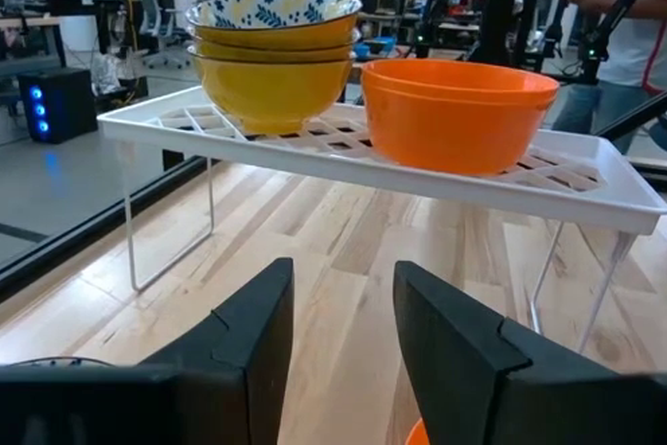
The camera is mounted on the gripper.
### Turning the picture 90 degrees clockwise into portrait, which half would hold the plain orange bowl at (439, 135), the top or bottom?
bottom

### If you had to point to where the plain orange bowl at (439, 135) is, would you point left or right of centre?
right

